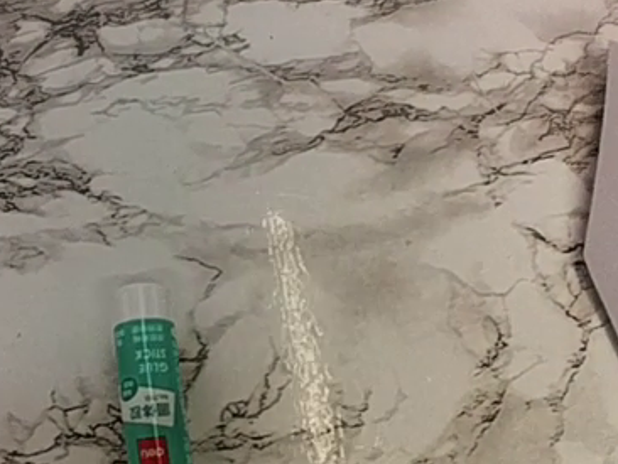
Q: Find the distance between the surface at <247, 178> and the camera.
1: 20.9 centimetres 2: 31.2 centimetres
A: 1
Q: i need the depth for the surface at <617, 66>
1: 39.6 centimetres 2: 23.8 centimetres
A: 2
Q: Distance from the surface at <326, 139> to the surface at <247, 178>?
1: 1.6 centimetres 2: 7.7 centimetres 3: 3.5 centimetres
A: 3
